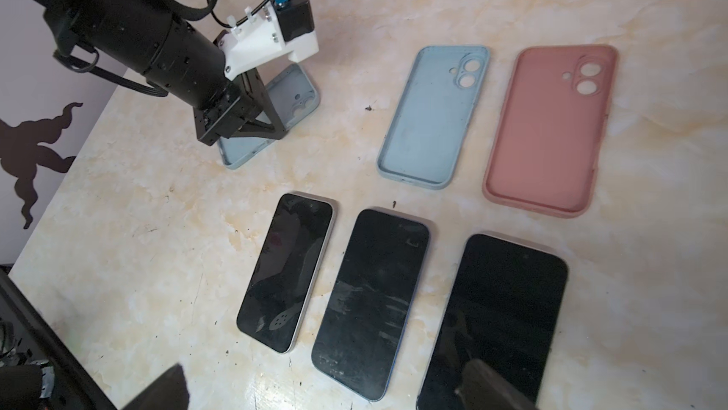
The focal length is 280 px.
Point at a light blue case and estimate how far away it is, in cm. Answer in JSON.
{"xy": [419, 152], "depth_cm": 28.7}
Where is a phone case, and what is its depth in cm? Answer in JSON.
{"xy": [541, 172], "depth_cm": 24.0}
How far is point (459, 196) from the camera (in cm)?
26.2
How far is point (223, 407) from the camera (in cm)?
28.5
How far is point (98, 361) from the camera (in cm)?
36.5
